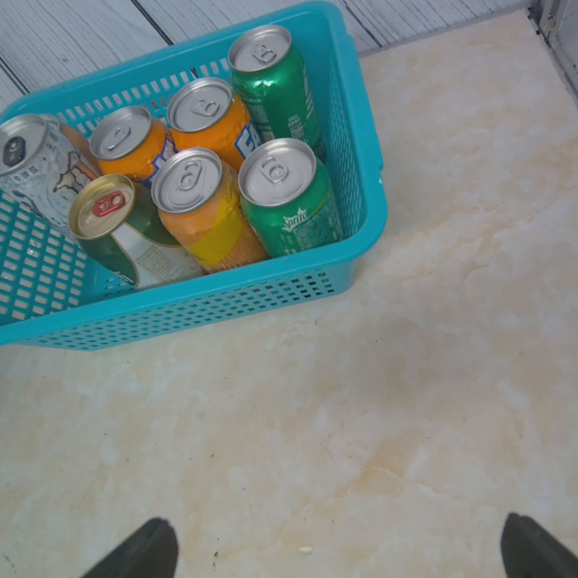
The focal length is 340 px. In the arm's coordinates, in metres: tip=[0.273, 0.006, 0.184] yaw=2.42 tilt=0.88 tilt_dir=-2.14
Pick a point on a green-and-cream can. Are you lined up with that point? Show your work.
Green-and-cream can: at (122, 234)
Spot straight below the gripper: (385, 500)
Error right in the picture ~ -0.171 m
Error up in the picture ~ 0.160 m
Picture right, in the arm's axes = (cos(yaw), sin(yaw)) = (cos(2.42), sin(2.42)) = (-0.751, 0.661)
Picture up, in the arm's axes = (-sin(yaw), cos(yaw)) = (-0.661, -0.751)
Move = error right * picture right + error up * picture up = -0.171 * (-0.751, 0.661) + 0.160 * (-0.661, -0.751) = (0.023, -0.233) m
Target = tip + move = (0.273, 0.006) + (0.023, -0.233) = (0.296, -0.227) m
Distance to move = sqrt(0.023**2 + (-0.233)**2) = 0.234 m
Lined up (within 0.02 m)? 0.234 >= 0.02, so no
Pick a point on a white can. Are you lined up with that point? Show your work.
White can: at (26, 159)
Spot straight below the gripper: (385, 500)
Error right in the picture ~ -0.225 m
Error up in the picture ~ 0.197 m
Picture right, in the arm's axes = (cos(yaw), sin(yaw)) = (cos(2.42), sin(2.42)) = (-0.751, 0.661)
Picture up, in the arm's axes = (-sin(yaw), cos(yaw)) = (-0.661, -0.751)
Move = error right * picture right + error up * picture up = -0.225 * (-0.751, 0.661) + 0.197 * (-0.661, -0.751) = (0.039, -0.297) m
Target = tip + move = (0.273, 0.006) + (0.039, -0.297) = (0.312, -0.291) m
Distance to move = sqrt(0.039**2 + (-0.297)**2) = 0.300 m
Lined up (within 0.02 m)? 0.300 >= 0.02, so no
